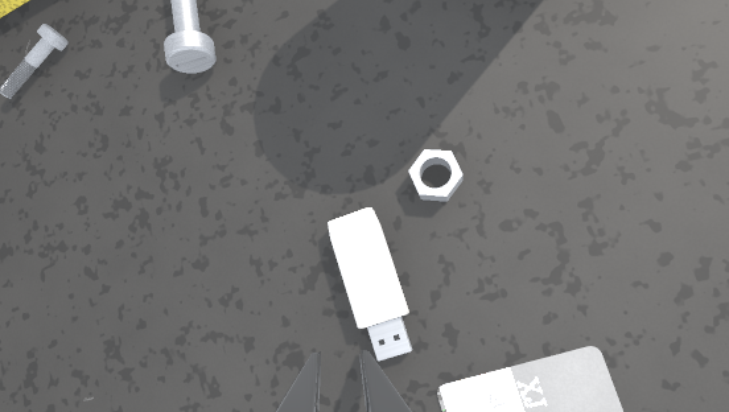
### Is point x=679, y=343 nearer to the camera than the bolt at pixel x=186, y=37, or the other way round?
Point x=679, y=343

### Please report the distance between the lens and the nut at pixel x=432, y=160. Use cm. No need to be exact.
About 18 cm

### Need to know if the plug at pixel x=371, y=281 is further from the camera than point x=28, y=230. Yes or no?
No

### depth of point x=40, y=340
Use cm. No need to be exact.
About 20 cm

